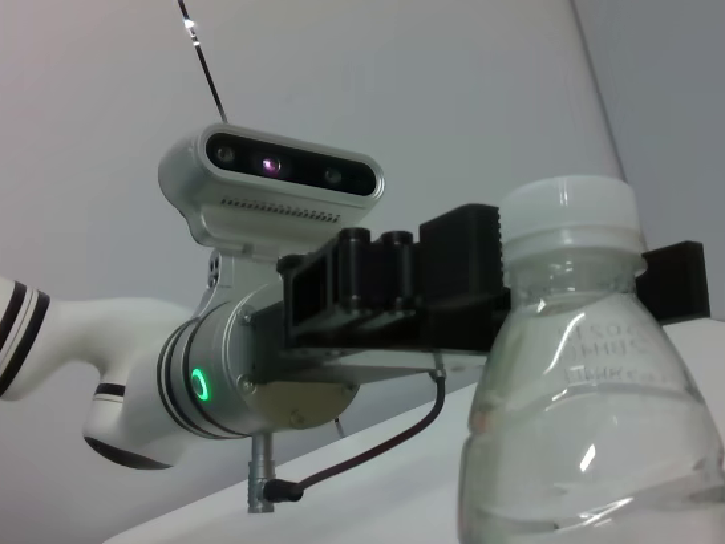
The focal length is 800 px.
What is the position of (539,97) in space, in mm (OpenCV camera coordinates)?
(174, -172, 789)

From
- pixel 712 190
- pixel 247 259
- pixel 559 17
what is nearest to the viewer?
pixel 247 259

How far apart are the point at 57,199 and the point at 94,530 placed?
30.0cm

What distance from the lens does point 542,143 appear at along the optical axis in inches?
31.31

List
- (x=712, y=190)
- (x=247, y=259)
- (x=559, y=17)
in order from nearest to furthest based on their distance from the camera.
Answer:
1. (x=247, y=259)
2. (x=712, y=190)
3. (x=559, y=17)

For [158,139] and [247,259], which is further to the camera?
[158,139]

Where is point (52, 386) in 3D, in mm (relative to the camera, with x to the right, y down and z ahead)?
(-273, 102, 724)

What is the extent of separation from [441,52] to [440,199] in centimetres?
14.1

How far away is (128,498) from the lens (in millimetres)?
750

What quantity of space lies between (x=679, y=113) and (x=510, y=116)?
0.164 meters

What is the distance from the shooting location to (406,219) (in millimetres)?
793

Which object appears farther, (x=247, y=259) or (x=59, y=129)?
(x=59, y=129)

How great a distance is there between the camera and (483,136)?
0.789 meters

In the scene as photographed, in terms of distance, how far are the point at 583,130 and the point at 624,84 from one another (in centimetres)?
6.6

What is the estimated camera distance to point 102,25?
73.7 centimetres

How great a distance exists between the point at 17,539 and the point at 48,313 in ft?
1.407

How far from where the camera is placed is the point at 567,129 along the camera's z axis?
0.796 metres

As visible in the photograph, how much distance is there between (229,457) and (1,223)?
291 mm

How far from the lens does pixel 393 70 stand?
775 mm

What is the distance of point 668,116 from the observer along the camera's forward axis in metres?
0.699

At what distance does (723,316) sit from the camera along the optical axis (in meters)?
0.727

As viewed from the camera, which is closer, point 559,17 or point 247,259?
point 247,259

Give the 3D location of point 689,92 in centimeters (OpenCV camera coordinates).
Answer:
(27.0, -14.8, 66.1)
